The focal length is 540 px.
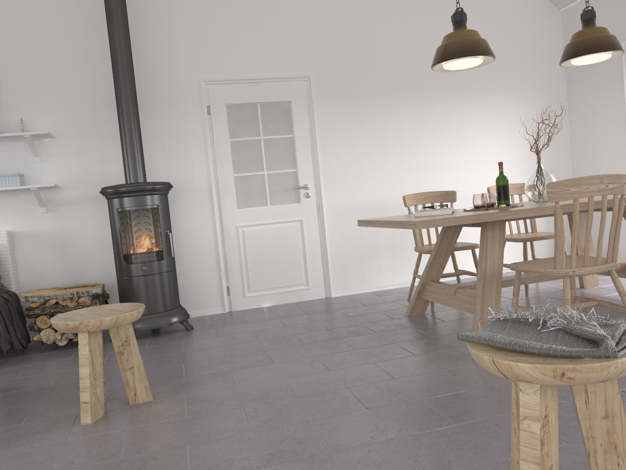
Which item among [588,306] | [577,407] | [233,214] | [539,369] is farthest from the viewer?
[233,214]

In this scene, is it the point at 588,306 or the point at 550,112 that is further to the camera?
the point at 550,112

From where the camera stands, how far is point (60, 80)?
449cm

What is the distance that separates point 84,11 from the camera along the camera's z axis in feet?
14.8

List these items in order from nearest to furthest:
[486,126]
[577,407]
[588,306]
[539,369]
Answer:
[539,369], [577,407], [588,306], [486,126]

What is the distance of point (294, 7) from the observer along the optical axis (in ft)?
16.2

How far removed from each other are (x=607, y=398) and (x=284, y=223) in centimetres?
379

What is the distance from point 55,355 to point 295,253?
215 cm

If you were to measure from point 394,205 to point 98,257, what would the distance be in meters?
2.73

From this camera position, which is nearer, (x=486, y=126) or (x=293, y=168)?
(x=293, y=168)

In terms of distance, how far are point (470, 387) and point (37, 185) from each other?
353 centimetres

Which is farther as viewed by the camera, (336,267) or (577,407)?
(336,267)

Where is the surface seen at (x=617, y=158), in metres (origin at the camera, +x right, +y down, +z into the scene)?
(2.88, -0.73, 5.12)

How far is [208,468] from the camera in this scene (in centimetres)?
193

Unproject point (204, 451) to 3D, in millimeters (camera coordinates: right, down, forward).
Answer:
(-413, 825, 2065)

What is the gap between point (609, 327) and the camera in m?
1.49

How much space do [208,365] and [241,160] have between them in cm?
220

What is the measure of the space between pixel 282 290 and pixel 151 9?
270 cm

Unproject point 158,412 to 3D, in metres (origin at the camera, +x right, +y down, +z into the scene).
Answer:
(-0.72, 0.83, 2.54)

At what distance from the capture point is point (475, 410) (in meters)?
2.20

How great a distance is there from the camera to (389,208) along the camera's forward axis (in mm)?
5235

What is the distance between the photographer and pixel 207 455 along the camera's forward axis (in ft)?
6.68

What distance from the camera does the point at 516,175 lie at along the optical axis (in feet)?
18.3
